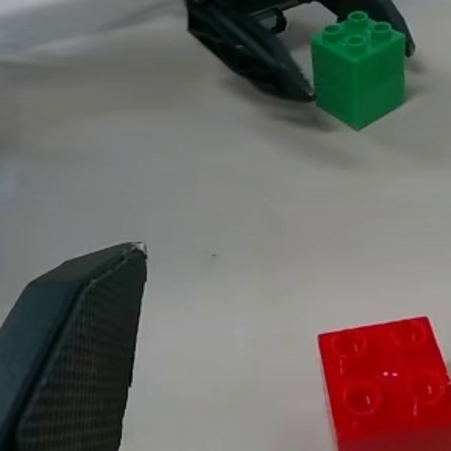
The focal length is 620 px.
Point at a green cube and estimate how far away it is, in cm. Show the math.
Pixel: (361, 85)
Opposite edges: (358, 11), (358, 128)
Size in the image = 128 − 11 = 117 px
Physical size ≈ 5.3 cm
Distance from the camera = focal length × physical size ÷ size in the image = 620 × 5.3 ÷ 117 = 28.1 cm
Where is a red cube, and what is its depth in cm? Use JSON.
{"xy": [395, 409], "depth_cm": 14.6}
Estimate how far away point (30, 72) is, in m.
0.355
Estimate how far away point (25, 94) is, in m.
0.338
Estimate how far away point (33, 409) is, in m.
0.061
